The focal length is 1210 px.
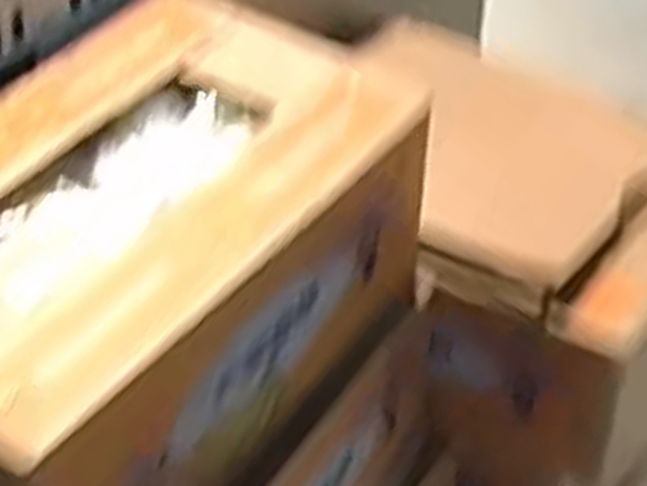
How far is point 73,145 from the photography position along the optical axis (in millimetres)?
1016

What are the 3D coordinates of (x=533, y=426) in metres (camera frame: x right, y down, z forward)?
(0.209, 0.184, 1.231)

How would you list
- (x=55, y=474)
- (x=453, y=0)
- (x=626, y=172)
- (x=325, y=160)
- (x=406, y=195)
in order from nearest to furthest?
(x=55, y=474) < (x=325, y=160) < (x=406, y=195) < (x=626, y=172) < (x=453, y=0)

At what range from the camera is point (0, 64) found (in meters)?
1.072

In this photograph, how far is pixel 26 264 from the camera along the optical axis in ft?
3.139

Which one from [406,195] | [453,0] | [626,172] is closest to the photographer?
[406,195]

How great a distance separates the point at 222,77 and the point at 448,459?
1.648 ft

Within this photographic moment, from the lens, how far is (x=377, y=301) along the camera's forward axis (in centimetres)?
110.2

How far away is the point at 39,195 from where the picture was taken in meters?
0.985

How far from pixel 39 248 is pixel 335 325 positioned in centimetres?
26.9

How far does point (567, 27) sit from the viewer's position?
287.0cm

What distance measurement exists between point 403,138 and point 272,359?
21.4cm

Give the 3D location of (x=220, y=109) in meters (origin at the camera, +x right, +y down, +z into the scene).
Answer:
(-0.090, -0.117, 1.056)

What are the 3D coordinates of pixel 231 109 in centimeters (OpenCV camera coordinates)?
(-8.0, -11.7, 105.6)

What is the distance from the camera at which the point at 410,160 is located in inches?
41.29

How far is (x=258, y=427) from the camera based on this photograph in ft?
3.296

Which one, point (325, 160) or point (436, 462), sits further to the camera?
point (436, 462)

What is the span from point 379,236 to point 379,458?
25.8 centimetres

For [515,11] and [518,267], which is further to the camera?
[515,11]

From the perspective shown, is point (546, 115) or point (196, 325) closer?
point (196, 325)

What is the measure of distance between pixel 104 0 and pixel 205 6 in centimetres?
9.6

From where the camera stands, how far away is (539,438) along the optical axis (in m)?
1.240

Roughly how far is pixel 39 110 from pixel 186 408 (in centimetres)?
29.6
